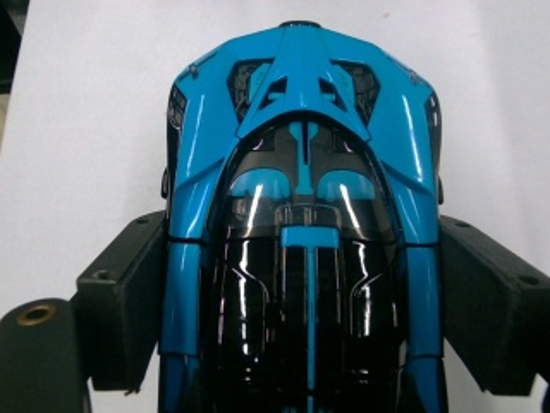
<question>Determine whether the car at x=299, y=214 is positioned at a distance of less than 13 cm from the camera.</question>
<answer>yes</answer>
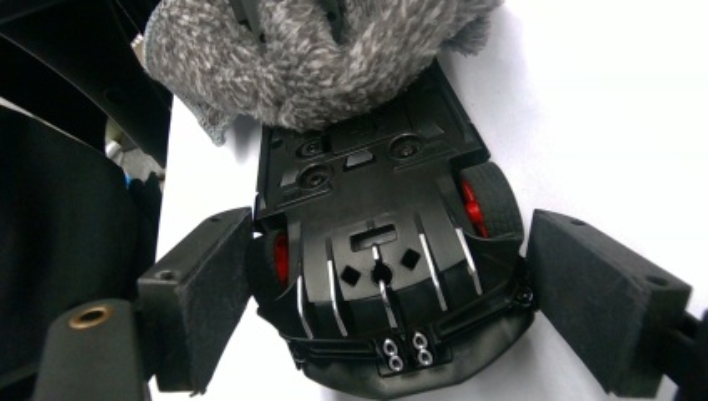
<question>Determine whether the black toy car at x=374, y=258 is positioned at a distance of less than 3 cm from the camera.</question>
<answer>no</answer>
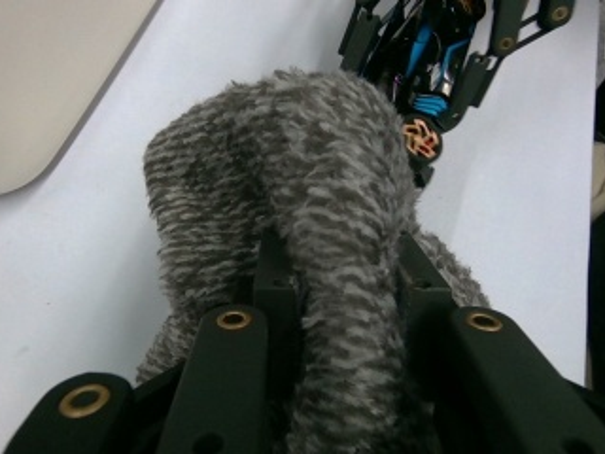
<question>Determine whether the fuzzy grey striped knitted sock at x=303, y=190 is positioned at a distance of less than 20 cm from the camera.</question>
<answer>yes</answer>
